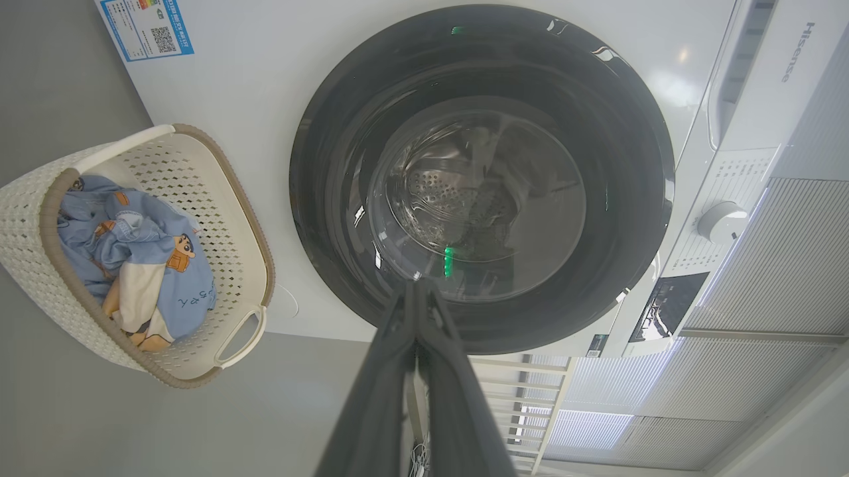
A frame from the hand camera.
Q1. Ignore everything else; how wide is the knob at <723, 220>, in inches?
A1. 2.0 inches

